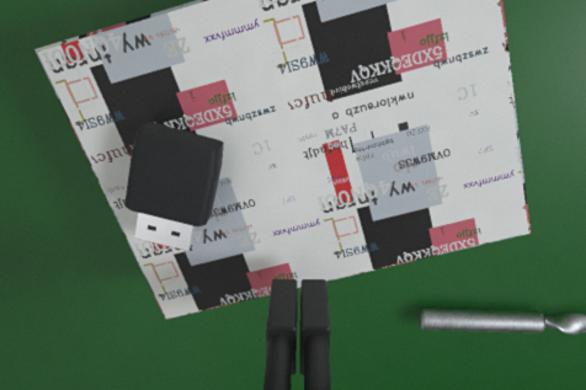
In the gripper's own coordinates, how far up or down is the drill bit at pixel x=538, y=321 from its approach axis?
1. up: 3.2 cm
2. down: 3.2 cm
2. down: 3.2 cm
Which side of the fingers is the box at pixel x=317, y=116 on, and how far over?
right: 0.5 cm
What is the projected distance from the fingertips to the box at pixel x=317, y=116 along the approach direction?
1.4 cm
